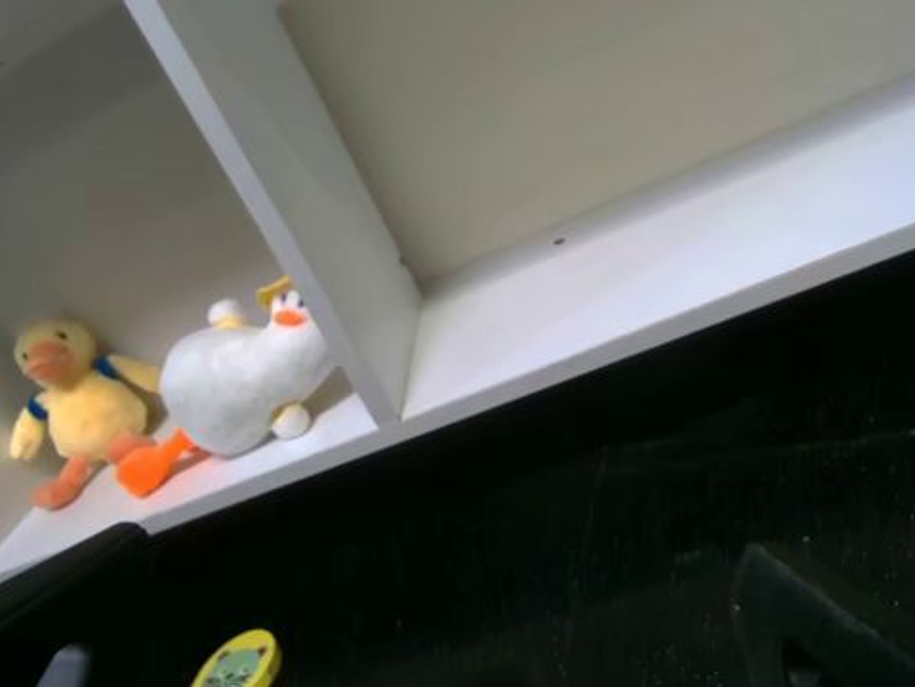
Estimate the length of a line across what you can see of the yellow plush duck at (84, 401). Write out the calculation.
Real size ~ 11.6 cm
Edges: (79, 493), (89, 333)
Size in the image = sqrt((89 - 79)**2 + (493 - 333)**2) = 160 px
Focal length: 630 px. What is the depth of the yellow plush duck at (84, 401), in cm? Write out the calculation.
Depth = focal length * real size / size in the image = 630 * 11.6 / 160 = 45.7 cm
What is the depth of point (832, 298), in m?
0.40
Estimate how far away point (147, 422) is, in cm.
47.3
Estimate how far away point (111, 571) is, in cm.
8.3
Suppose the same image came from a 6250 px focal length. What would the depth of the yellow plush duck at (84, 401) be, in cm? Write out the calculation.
Depth = focal length * real size / size in the image = 6250 * 11.6 / 160 = 453.1 cm
